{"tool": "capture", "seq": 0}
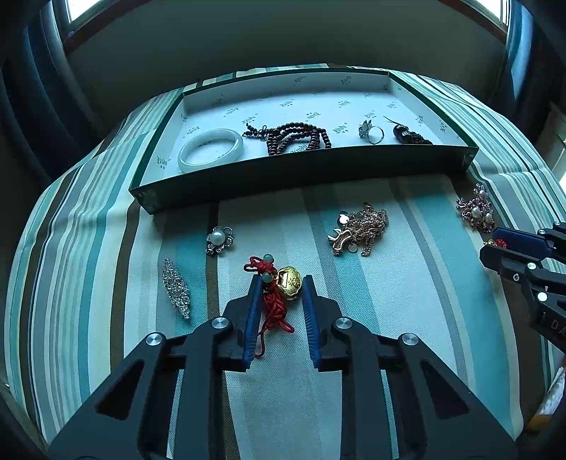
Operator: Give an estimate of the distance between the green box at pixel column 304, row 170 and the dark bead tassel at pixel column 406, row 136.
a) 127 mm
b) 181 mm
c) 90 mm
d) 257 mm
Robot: a) 127 mm
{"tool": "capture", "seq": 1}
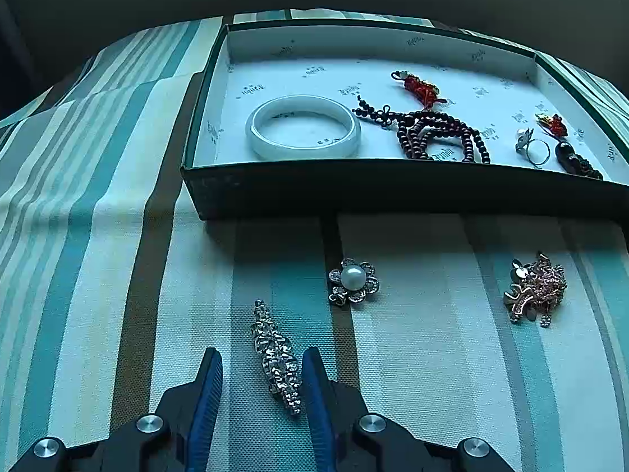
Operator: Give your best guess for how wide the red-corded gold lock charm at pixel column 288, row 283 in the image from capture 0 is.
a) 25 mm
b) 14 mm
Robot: b) 14 mm
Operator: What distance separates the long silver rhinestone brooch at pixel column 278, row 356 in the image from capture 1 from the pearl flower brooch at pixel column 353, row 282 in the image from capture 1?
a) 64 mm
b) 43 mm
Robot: b) 43 mm
